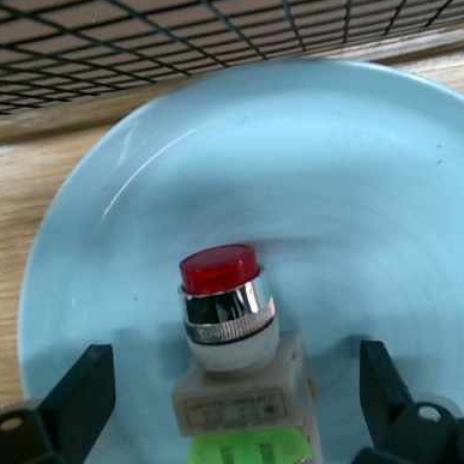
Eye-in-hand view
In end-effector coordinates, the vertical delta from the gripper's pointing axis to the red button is 4 cm up.
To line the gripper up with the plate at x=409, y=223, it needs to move 6 cm right.
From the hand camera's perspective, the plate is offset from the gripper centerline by 5 cm up.
